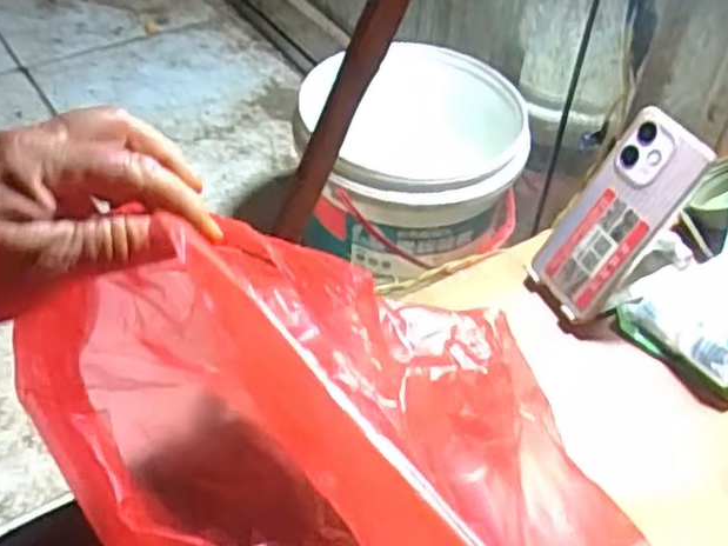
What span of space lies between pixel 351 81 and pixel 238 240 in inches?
9.19

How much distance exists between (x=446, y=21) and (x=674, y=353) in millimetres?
573

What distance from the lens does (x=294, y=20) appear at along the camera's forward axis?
125.6 centimetres

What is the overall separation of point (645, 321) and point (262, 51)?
34.45 inches

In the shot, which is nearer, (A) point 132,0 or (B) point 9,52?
(B) point 9,52

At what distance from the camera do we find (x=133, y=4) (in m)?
1.36

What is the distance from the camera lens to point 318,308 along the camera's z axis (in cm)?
33.9

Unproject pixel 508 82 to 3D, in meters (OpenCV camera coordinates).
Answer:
(0.160, -0.210, 0.913)

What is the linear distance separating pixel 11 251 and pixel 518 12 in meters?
0.74

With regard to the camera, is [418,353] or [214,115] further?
[214,115]

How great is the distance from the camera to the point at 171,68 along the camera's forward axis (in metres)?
1.27

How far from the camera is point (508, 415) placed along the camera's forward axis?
0.41m

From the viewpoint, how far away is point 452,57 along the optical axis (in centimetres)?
93.0

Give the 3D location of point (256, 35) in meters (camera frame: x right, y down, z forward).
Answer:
(-0.173, -0.382, 1.330)

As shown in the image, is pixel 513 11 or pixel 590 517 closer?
pixel 590 517

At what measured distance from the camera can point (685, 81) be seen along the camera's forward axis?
2.498 ft

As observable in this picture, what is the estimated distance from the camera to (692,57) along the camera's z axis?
0.74m

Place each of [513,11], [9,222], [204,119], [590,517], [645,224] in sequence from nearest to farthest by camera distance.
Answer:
[9,222]
[590,517]
[645,224]
[513,11]
[204,119]

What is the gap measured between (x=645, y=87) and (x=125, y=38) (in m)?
0.84

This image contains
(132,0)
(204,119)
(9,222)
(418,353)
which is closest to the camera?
(9,222)

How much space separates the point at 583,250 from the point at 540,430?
0.26 meters

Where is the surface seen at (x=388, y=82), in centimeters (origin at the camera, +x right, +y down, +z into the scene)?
(2.8, -21.3, 92.4)

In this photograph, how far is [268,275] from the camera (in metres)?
0.36
